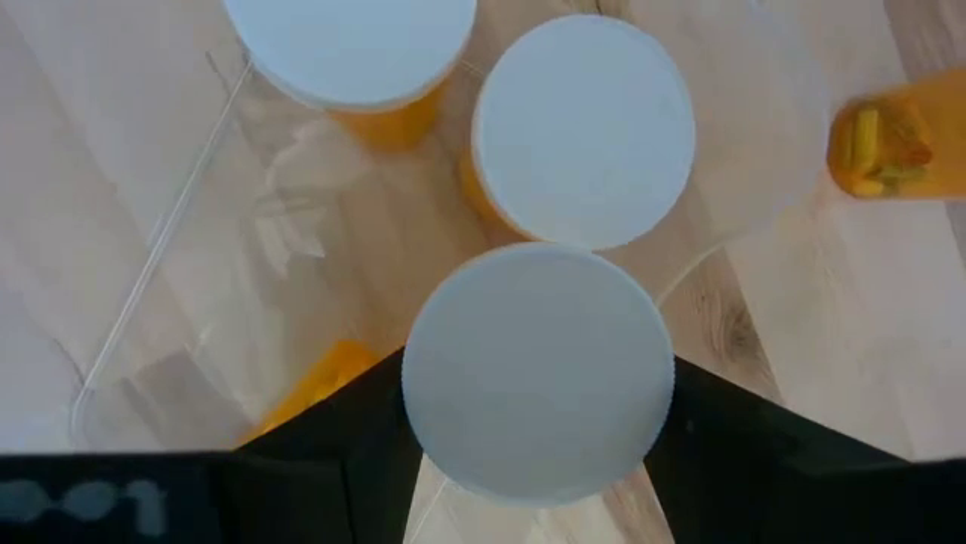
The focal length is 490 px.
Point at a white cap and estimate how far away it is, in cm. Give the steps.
Position in the image: (584, 115)
Opposite edges: (477, 109), (693, 151)
Apparent size = √((693 − 477)² + (151 − 109)²) = 220 px
Real size ≈ 4.5 cm
Distance = focal length × real size ÷ apparent size = 490 × 4.5 ÷ 220 = 10.0 cm
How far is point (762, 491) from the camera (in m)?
0.059
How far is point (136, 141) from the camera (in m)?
0.149
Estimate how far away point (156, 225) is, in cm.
15.2
